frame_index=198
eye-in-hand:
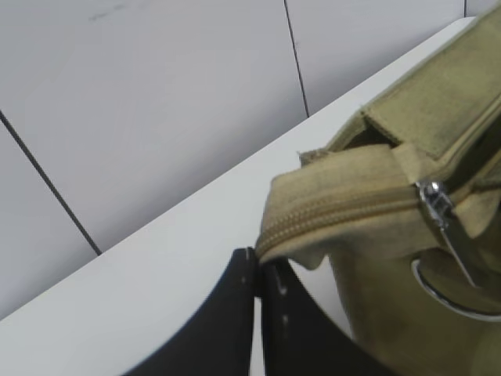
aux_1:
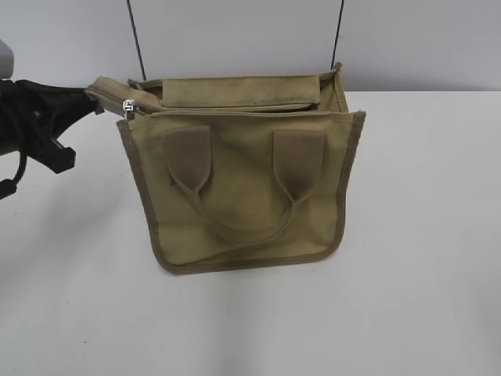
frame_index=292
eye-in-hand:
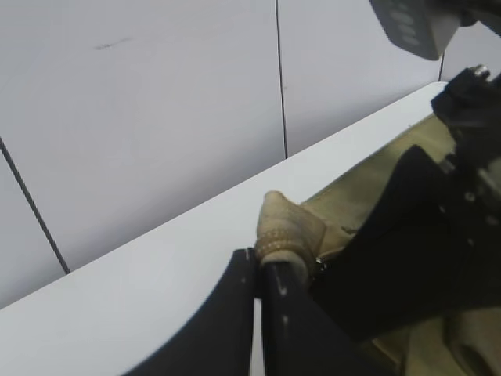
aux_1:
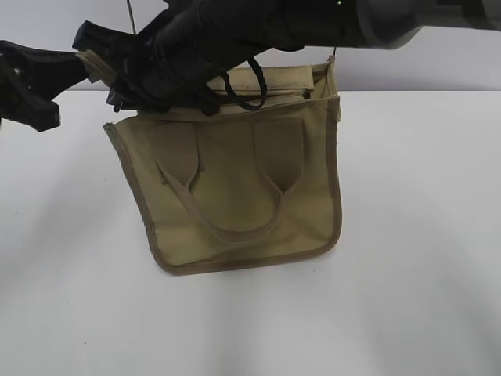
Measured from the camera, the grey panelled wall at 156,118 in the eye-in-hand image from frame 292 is 47.4 cm away.
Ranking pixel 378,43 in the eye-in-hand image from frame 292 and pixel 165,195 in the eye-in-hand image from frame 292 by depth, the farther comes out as pixel 378,43 in the eye-in-hand image from frame 292.
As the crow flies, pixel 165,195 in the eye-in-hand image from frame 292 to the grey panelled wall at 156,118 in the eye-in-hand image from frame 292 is 11.4 cm.
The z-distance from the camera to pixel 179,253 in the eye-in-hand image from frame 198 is 39.7 cm.
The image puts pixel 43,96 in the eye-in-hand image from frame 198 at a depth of 37.6 cm.
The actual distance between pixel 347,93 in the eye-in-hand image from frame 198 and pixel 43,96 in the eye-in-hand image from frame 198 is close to 41.7 cm.
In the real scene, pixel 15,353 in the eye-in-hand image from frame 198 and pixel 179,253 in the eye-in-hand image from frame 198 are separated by 16.4 cm, point to point.
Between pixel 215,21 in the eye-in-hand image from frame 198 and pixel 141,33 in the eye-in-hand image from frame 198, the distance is 9.4 cm.
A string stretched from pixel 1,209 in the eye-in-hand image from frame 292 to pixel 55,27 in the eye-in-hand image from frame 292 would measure 19.6 cm.
